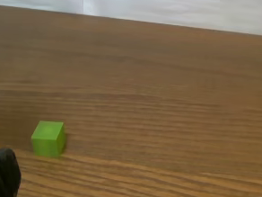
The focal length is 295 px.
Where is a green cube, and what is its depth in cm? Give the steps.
Position in the image: (48, 138)
Opposite edges: (31, 138), (64, 138)
Size in pixels = 64 - 31 = 33 px
Real size ≈ 3.3 cm
Depth = focal length * real size / size in pixels = 295 * 3.3 / 33 = 29.5 cm
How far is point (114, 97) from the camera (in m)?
0.41
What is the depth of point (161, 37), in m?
0.58
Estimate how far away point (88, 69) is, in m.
0.46
